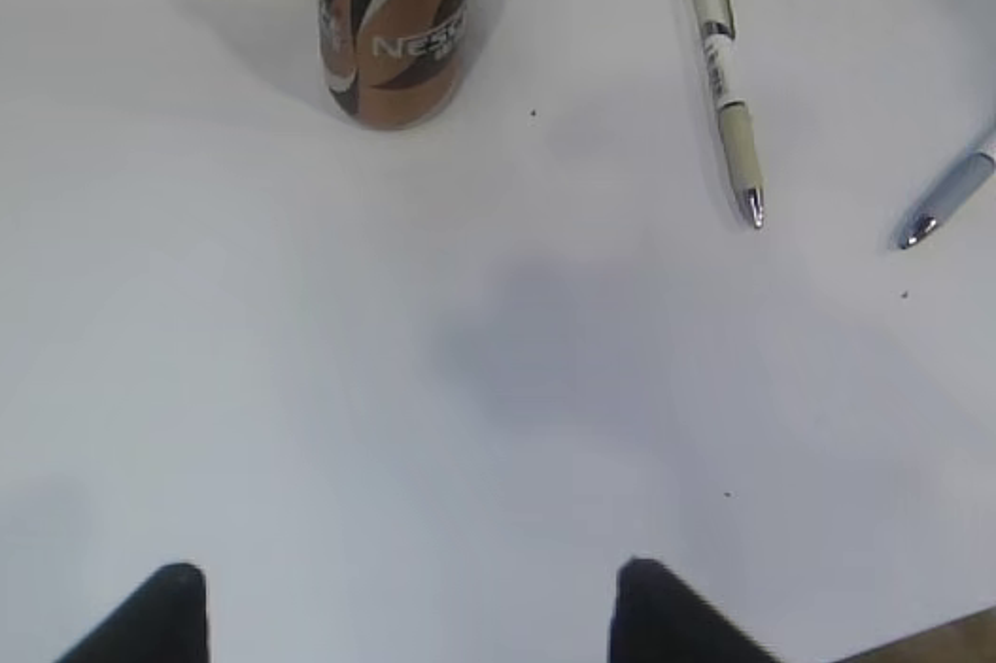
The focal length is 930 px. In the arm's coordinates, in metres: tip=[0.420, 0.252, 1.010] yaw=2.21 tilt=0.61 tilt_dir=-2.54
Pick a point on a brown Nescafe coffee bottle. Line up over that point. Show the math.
Brown Nescafe coffee bottle: pixel (394, 16)
Where the gripper would land: (378, 619)
Error right in the image ≈ 0.000 m
Error up in the image ≈ 0.198 m
Image right, in the arm's axes = (cos(yaw), sin(yaw)) = (cos(2.21), sin(2.21)) = (-0.597, 0.803)
Image up, in the arm's axes = (-sin(yaw), cos(yaw)) = (-0.803, -0.597)
Move = error right × image right + error up × image up = 0.000 × (-0.597, 0.803) + 0.198 × (-0.803, -0.597) = (-0.159, -0.118) m
Target = tip + move = (0.420, 0.252) + (-0.159, -0.118) = (0.261, 0.134) m
Length of the move = √((-0.159)² + (-0.118)²) = 0.198 m
Lined up already (within 0.02 m)? 0.198 ≥ 0.02, so no
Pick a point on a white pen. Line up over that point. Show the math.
White pen: pixel (745, 178)
Where the gripper would land: (378, 619)
Error right in the image ≈ 0.150 m
Error up in the image ≈ 0.181 m
Image right, in the arm's axes = (cos(yaw), sin(yaw)) = (cos(2.21), sin(2.21)) = (-0.597, 0.803)
Image up, in the arm's axes = (-sin(yaw), cos(yaw)) = (-0.803, -0.597)
Move = error right × image right + error up × image up = 0.150 × (-0.597, 0.803) + 0.181 × (-0.803, -0.597) = (-0.235, 0.012) m
Target = tip + move = (0.420, 0.252) + (-0.235, 0.012) = (0.185, 0.264) m
Length of the move = √((-0.235)² + 0.012²) = 0.235 m
Lined up already (within 0.02 m)? 0.235 ≥ 0.02, so no
